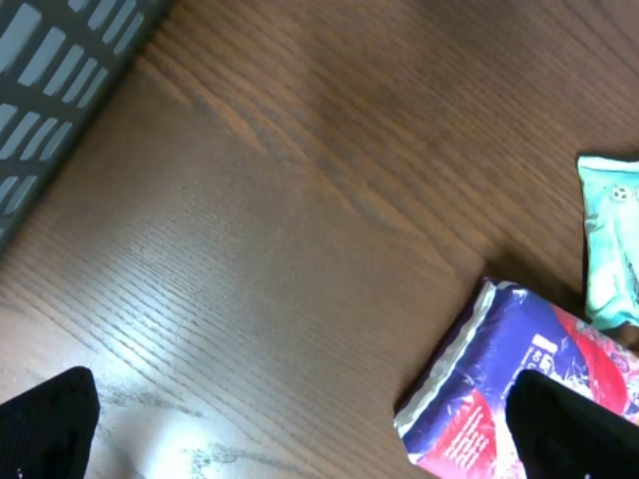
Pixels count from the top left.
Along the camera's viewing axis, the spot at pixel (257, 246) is 30.2 cm out.
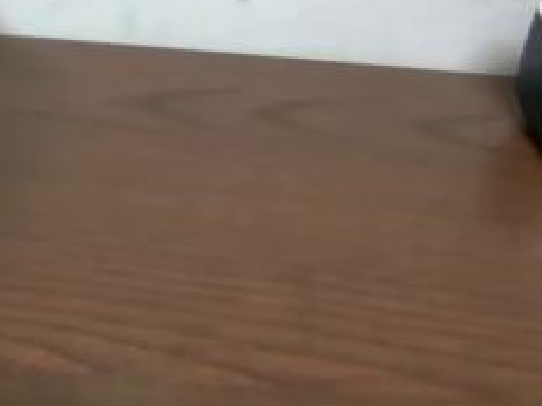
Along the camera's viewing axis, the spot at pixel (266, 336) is 34.9 cm out.
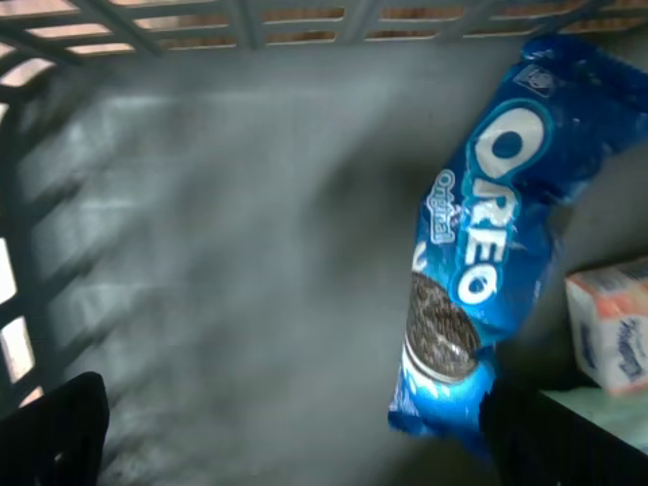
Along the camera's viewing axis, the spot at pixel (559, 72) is 16.8 cm out.
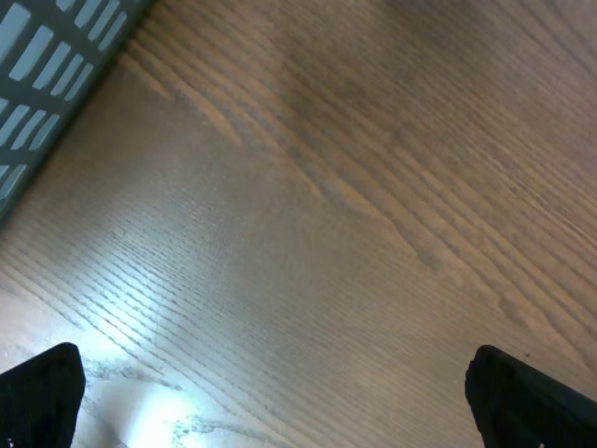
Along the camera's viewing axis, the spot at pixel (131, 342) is 29.7 cm out.
